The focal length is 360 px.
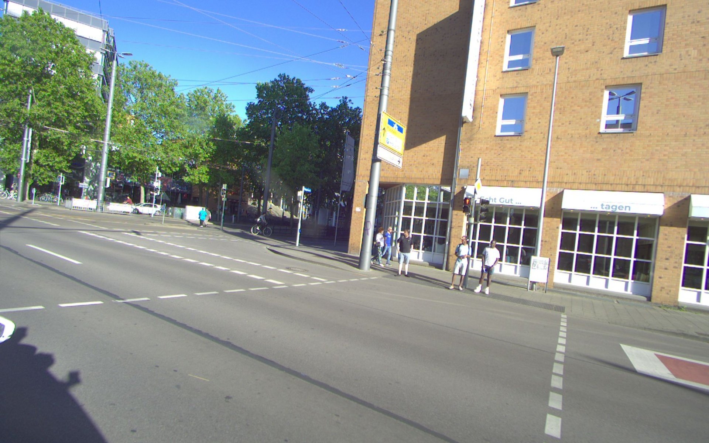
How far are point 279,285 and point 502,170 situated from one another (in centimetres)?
1142

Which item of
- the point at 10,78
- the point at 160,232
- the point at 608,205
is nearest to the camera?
the point at 608,205

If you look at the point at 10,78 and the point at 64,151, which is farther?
the point at 64,151

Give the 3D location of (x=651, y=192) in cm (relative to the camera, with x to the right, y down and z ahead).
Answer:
(1076, -138, 1326)

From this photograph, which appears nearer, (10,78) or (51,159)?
(10,78)

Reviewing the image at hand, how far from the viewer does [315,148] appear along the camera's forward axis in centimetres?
3330

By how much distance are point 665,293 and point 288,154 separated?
27597 millimetres

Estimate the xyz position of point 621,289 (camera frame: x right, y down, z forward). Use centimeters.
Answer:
(1005, 212, 1380)

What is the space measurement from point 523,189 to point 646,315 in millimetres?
6270

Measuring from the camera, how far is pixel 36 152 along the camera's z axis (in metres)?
42.6

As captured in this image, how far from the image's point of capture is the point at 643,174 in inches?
528

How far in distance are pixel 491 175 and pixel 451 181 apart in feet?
6.03

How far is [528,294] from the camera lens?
500 inches

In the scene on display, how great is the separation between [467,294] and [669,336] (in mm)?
5046

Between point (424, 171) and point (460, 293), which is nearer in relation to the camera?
point (460, 293)

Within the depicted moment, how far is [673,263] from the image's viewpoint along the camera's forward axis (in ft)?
42.2

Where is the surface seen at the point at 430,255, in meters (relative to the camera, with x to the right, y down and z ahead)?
(3.62, 1.14, 17.78)

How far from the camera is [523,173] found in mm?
15488

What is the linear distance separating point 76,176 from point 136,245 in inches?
2595

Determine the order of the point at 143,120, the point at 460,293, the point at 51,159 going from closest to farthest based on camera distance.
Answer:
1. the point at 460,293
2. the point at 51,159
3. the point at 143,120

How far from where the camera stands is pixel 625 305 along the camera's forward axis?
12.4 meters

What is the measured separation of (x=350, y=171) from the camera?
26950 mm

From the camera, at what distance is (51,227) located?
15.3 m
